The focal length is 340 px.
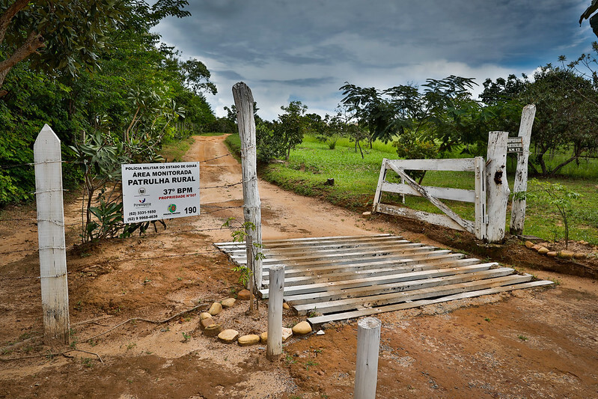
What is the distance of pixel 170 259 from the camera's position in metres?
5.32

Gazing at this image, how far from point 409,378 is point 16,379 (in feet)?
10.2

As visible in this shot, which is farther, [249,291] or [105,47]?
[105,47]

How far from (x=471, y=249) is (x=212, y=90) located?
161 ft

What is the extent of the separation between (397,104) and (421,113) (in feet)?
3.32

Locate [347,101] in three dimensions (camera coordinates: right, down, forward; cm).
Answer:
(152, -307, 1074)

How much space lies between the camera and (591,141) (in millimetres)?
13078

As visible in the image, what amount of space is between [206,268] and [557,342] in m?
4.36

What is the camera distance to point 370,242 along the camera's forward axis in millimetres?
6938

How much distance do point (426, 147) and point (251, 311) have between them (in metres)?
9.12

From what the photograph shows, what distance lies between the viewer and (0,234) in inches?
260

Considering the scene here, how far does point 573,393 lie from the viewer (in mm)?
2744

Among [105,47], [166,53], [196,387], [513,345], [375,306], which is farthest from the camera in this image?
[166,53]

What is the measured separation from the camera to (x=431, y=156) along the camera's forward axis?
1112 centimetres

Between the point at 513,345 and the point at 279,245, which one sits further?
the point at 279,245

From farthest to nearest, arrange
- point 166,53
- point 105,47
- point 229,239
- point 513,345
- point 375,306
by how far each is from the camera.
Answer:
point 166,53 → point 229,239 → point 105,47 → point 375,306 → point 513,345

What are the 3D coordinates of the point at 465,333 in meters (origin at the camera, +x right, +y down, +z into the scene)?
(1.78, 1.43, 3.66)

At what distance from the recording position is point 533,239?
21.2 ft

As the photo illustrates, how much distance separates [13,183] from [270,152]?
466 inches

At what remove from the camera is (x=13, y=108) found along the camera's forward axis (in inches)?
328

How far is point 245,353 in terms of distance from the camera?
10.4 feet

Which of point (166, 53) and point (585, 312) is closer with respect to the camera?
point (585, 312)

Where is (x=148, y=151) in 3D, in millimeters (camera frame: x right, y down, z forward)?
(-2578, -821, 5887)
